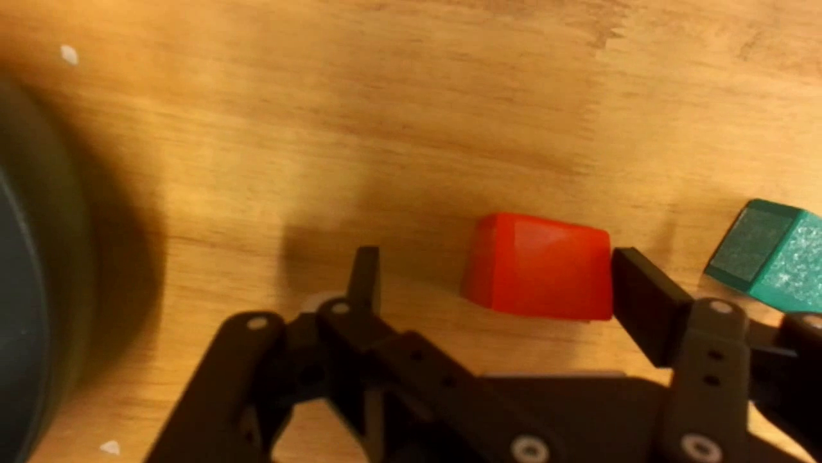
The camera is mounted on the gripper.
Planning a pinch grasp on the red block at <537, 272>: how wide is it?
1.3 in.
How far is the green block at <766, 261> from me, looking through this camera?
6.6 in.
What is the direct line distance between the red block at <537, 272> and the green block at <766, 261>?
3.3 in.
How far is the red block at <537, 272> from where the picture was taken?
6.1 in.
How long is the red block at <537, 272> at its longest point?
1.9 in.
